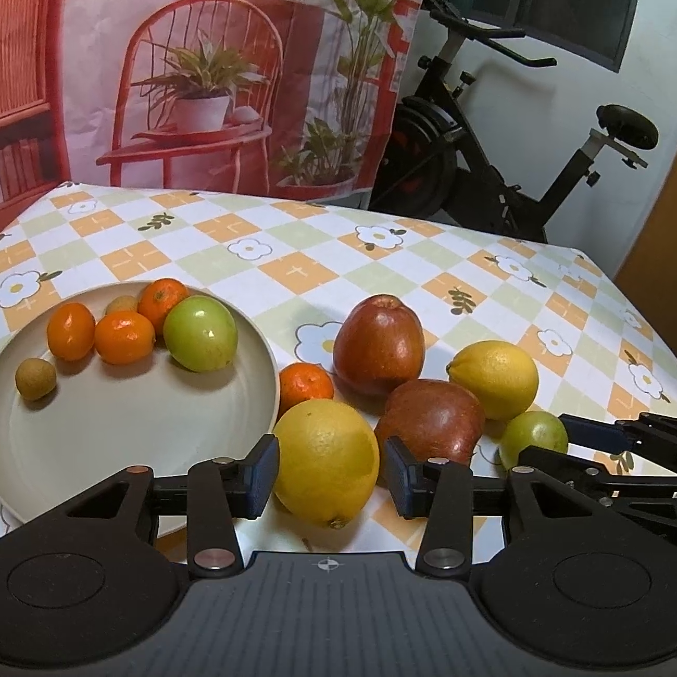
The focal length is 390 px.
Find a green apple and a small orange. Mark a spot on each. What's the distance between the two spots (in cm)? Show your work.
Green apple: at (200, 334), depth ≈ 22.3 cm
Small orange: at (306, 386), depth ≈ 22.5 cm
Gap across the image ≈ 7.0 cm
Depth gap = 22.5 − 22.3 = 0.2 cm
Total distance = √(gap across the image² + depth gap²) = √(7.0² + 0.2²) = 7.0 cm
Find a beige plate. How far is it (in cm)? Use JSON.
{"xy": [118, 443], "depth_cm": 19.7}
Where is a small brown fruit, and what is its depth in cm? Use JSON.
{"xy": [35, 379], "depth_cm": 19.1}
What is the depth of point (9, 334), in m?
0.236
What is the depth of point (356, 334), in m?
0.238
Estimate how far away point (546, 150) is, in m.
1.138
